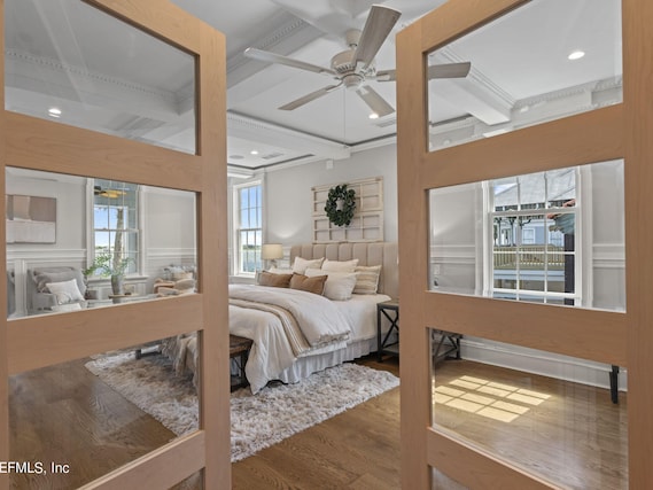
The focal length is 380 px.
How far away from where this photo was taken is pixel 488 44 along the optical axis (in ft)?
3.61

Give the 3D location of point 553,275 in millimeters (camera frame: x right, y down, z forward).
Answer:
(567, 77, 971)

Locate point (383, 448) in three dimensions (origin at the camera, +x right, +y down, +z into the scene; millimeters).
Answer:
(356, 1273, 2382)

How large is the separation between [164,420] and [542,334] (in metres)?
1.03

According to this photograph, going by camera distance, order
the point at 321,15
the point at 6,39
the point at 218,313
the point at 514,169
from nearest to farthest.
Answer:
the point at 6,39
the point at 514,169
the point at 218,313
the point at 321,15

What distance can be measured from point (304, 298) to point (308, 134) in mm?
2318

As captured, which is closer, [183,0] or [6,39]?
[6,39]

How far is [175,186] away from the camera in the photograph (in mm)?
1062

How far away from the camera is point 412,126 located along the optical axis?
3.85ft

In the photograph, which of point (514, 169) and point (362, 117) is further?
point (362, 117)

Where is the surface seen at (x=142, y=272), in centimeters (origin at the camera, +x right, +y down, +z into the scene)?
(-51, 8, 102)

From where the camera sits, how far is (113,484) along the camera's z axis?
2.88 ft

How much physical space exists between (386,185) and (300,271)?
1775 millimetres

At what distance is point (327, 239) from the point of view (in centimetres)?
598

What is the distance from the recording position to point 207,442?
1123 mm

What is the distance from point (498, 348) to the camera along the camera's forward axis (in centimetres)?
106

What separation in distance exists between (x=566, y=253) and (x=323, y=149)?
15.0 feet

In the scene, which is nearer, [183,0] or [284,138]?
[183,0]

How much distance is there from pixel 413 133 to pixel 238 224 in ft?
21.6

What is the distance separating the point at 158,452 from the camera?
3.26 ft

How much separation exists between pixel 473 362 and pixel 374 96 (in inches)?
89.0

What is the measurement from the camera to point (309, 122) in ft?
15.0

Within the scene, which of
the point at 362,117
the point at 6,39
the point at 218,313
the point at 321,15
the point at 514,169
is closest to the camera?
the point at 6,39
